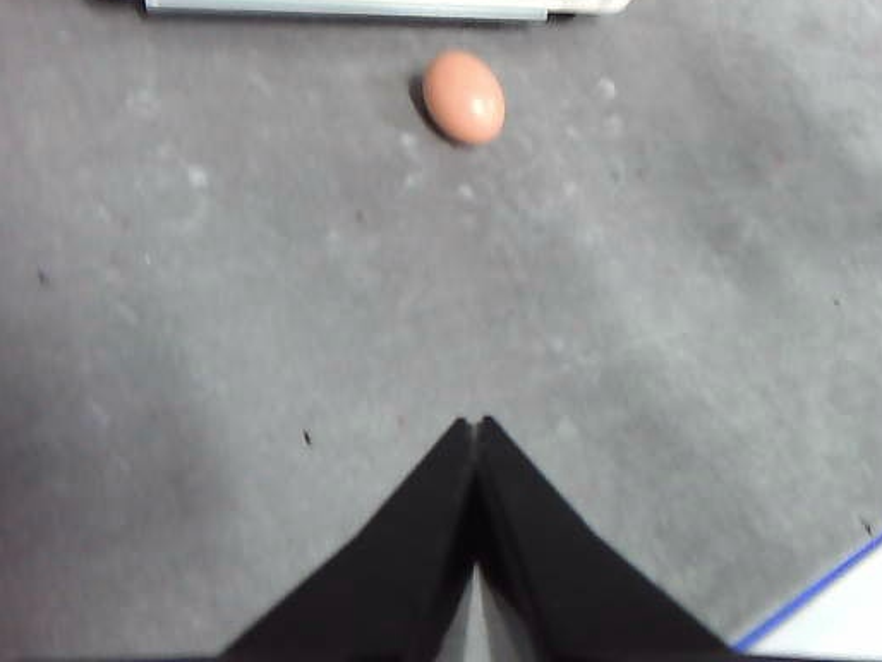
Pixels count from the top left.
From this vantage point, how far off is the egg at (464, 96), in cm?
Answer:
44.7 cm or so.
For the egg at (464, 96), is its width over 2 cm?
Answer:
Yep.
